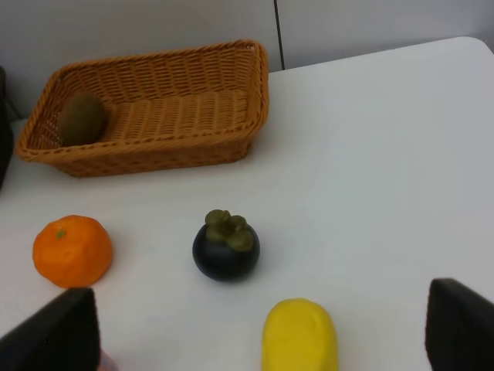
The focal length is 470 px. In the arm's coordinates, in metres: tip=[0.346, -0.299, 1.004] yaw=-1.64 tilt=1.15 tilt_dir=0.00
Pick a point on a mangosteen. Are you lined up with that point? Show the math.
Mangosteen: at (225, 249)
Where the gripper would land if lowered straight down: below the image
Offset right in the image ≈ -0.046 m
Offset up in the image ≈ 0.179 m
Image right, in the arm's axes = (cos(yaw), sin(yaw)) = (cos(-1.64), sin(-1.64)) = (-0.069, -0.998)
Image up, in the arm's axes = (-sin(yaw), cos(yaw)) = (0.998, -0.069)
Move = offset right × image right + offset up × image up = -0.046 × (-0.069, -0.998) + 0.179 × (0.998, -0.069) = (0.182, 0.034) m
Goal = tip + move = (0.346, -0.299) + (0.182, 0.034) = (0.528, -0.265) m
Distance to move = √(0.182² + 0.034²) = 0.185 m
Lined up (within 0.02 m)? 0.185 ≥ 0.02, so no
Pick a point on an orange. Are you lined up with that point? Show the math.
Orange: at (72, 254)
Where the gripper would land if lowered straight down: below the image
Offset right in the image ≈ -0.190 m
Offset up in the image ≈ 0.195 m
Image right, in the arm's axes = (cos(yaw), sin(yaw)) = (cos(-1.64), sin(-1.64)) = (-0.069, -0.998)
Image up, in the arm's axes = (-sin(yaw), cos(yaw)) = (0.998, -0.069)
Move = offset right × image right + offset up × image up = -0.190 × (-0.069, -0.998) + 0.195 × (0.998, -0.069) = (0.208, 0.176) m
Goal = tip + move = (0.346, -0.299) + (0.208, 0.176) = (0.554, -0.123) m
Distance to move = √(0.208² + 0.176²) = 0.272 m
Lined up (within 0.02 m)? 0.272 ≥ 0.02, so no
